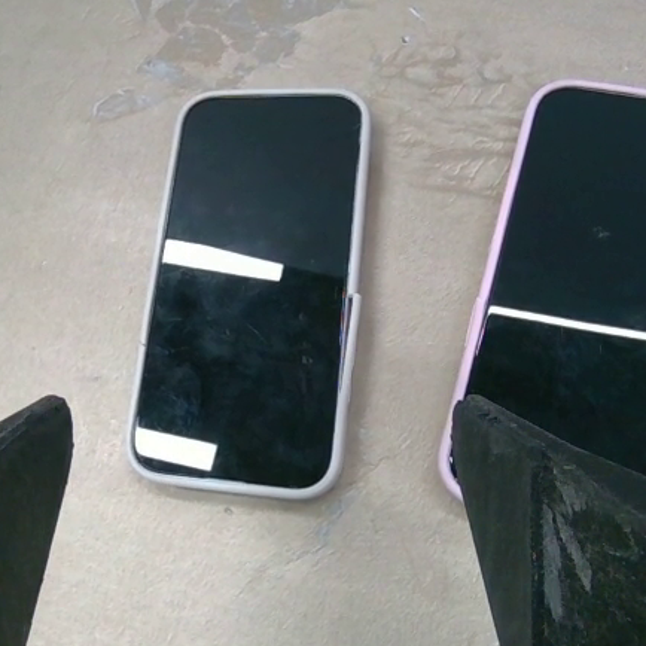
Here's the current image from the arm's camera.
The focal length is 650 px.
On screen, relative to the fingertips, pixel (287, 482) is lower.
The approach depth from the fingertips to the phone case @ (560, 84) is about 0.13 meters.
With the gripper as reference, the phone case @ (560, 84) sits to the right.
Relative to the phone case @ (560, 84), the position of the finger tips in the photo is lower.
